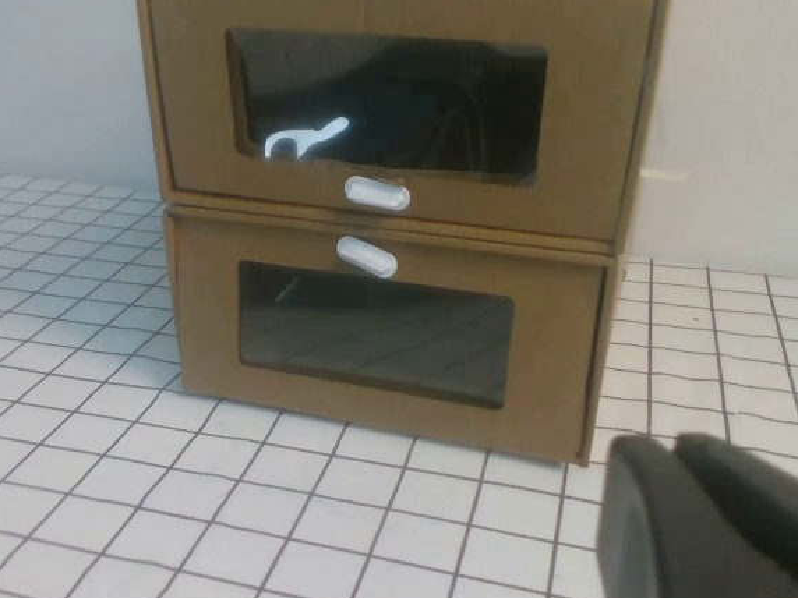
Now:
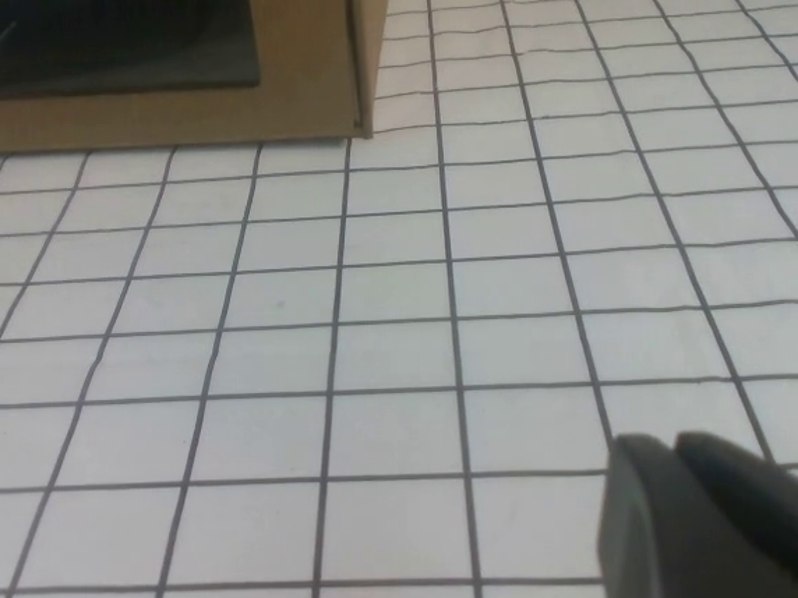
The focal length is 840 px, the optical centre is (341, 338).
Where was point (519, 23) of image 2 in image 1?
[733, 379]
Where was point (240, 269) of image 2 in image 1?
[462, 572]
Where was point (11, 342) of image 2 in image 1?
[273, 593]
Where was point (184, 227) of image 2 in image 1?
[418, 517]
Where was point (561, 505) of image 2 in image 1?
out of view
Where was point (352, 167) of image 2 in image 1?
[567, 494]
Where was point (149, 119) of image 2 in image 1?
[403, 411]
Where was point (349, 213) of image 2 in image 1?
[560, 541]
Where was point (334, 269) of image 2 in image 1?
[543, 596]
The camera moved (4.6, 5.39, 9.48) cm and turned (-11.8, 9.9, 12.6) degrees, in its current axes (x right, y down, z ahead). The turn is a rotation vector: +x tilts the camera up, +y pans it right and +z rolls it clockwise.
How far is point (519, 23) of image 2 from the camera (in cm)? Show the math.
Same point in image 1: (733, 379)
Lens distortion: small
Corrected for the turn = (733, 379) rotated by (11.8, -9.9, -12.6) degrees = (556, 141)
Parallax in y = 141 - 23 = 118 px
Pixels from centre = 141 - 338 = -197 px
Depth = (focal length · move down - pixels from centre · move ahead) / parallax = (840 · 5.39 - (-197) · 9.48) / 118 = (4527.6 - (-1867.56)) / 118 = 6395.16 / 118 = 54.2 cm
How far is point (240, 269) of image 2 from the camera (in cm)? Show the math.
Same point in image 1: (462, 572)
Lens distortion: small
Corrected for the turn = (462, 572) rotated by (11.8, -9.9, -12.6) degrees = (342, 378)
Parallax in y = 378 - 269 = 109 px
Pixels from centre = 378 - 338 = 40 px
Depth = (focal length · move down - pixels from centre · move ahead) / parallax = (840 · 5.39 - 40 · 9.48) / 109 = (4527.6 - 379.2) / 109 = 4148.4 / 109 = 38.1 cm
